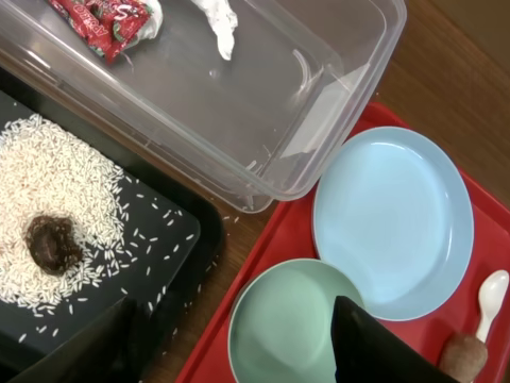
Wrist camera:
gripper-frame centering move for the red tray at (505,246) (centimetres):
30.4 to the right / 15.5 down
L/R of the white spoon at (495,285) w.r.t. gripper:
right
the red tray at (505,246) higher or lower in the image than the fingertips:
higher
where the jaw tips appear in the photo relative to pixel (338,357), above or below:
above
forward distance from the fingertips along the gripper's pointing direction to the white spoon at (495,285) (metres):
0.217
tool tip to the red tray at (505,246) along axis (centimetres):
25.4
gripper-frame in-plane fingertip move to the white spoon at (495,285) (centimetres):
27.7 to the right / 18.0 down
